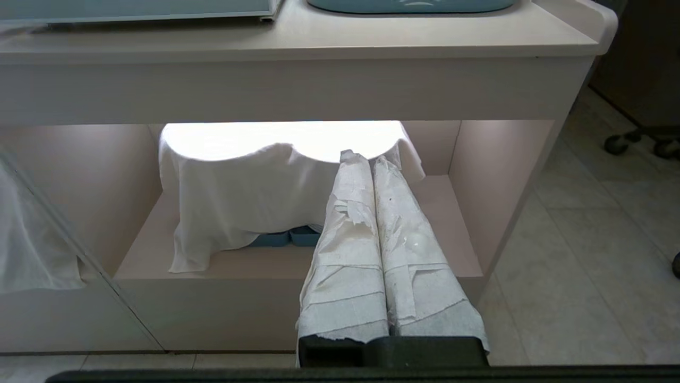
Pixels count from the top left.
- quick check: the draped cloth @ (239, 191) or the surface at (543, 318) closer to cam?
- It looks like the draped cloth @ (239, 191) is nearer.
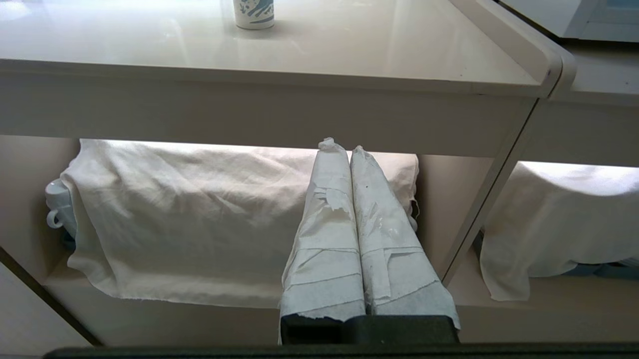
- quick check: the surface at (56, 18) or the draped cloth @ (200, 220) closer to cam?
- It looks like the surface at (56, 18) is nearer.
